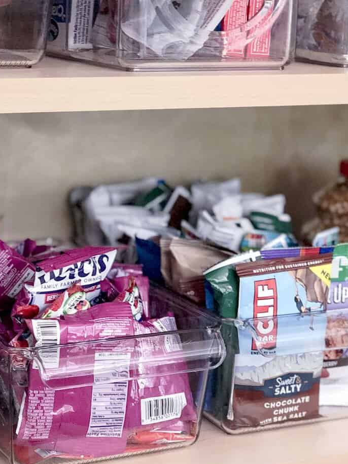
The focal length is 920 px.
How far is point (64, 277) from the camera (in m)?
0.95
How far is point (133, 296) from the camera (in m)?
0.98
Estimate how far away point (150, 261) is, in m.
1.09
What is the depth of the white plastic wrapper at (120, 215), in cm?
121.3
